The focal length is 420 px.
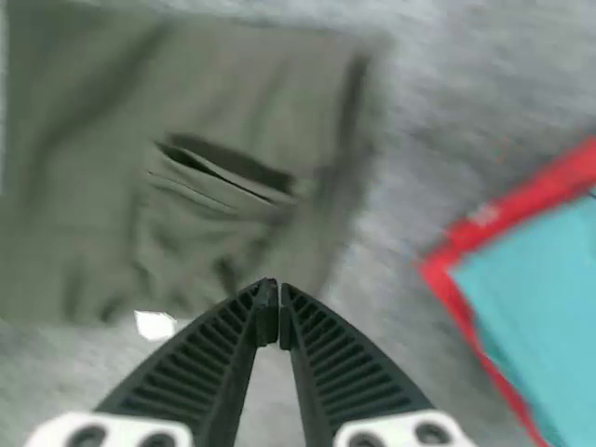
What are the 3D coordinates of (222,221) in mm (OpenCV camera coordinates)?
(-44, -1, 219)

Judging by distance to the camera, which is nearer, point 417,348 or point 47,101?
point 47,101

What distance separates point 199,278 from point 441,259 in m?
0.13

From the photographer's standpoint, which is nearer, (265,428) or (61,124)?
(61,124)

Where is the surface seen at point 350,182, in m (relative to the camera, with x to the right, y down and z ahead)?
(0.024, -0.023, 0.230)

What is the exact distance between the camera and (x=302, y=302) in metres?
0.13

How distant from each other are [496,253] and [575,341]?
48 millimetres

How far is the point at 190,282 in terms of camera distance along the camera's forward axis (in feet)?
0.74

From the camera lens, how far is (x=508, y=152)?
0.756ft

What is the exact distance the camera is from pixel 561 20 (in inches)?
8.86

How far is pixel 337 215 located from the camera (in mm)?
231

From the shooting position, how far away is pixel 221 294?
229 millimetres

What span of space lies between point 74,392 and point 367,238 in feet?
0.61

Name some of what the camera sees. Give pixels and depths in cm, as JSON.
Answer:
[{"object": "small white label", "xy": [154, 323], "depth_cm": 23.5}, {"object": "olive shirt", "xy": [140, 185], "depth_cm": 21.8}, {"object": "red shirt", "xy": [484, 224], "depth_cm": 20.5}, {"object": "teal shirt", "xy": [532, 316], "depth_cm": 18.2}]

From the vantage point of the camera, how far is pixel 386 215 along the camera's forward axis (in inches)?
9.12

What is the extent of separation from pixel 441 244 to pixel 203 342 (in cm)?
16.6

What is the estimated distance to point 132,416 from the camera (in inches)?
3.06
